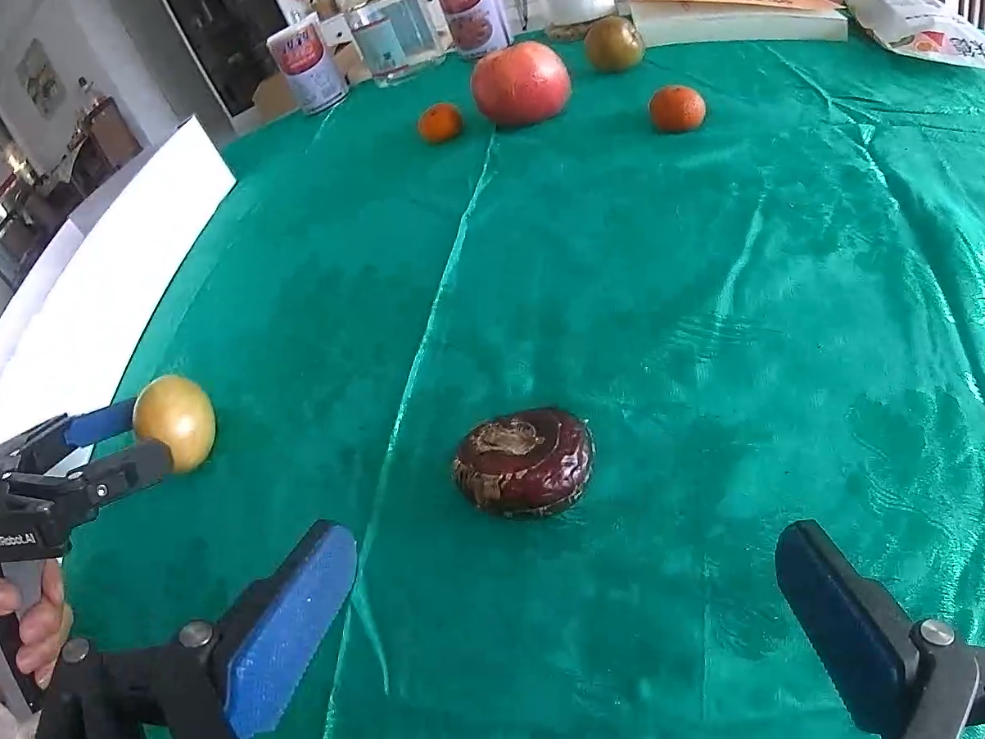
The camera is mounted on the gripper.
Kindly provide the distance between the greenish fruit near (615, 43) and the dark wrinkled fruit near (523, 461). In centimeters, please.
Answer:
34.9 centimeters
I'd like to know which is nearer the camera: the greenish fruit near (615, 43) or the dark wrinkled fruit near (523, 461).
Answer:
the dark wrinkled fruit
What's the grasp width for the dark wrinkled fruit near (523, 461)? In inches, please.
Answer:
1.7 inches
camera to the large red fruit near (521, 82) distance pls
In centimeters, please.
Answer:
29.6 centimeters
